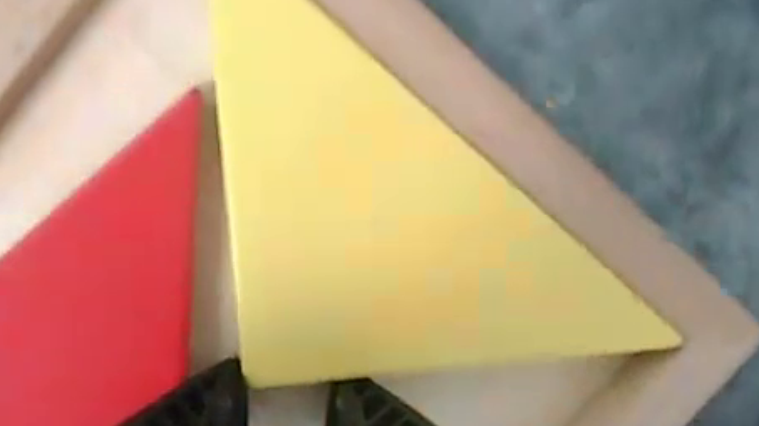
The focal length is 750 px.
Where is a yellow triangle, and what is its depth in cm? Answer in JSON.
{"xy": [389, 252], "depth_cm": 11.3}
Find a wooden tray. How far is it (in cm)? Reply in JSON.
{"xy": [87, 37], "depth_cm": 11.1}
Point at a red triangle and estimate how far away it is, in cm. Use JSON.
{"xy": [66, 339], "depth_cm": 10.9}
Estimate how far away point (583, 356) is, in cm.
12.3
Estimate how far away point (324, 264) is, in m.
0.113
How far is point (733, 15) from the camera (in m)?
0.118
